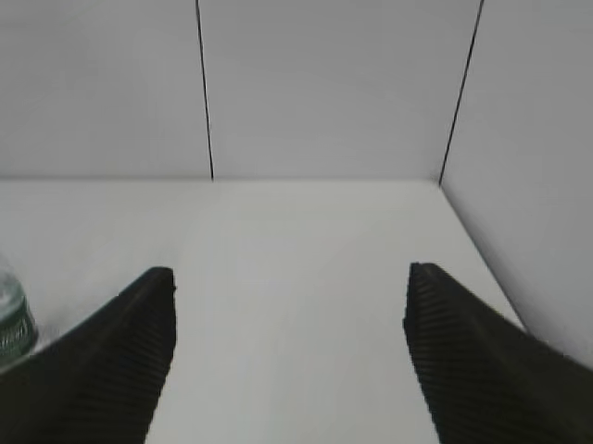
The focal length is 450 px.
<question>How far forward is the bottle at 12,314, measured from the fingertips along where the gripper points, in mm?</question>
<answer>232mm</answer>
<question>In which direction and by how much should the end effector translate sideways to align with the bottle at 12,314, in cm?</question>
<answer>24cm left</answer>
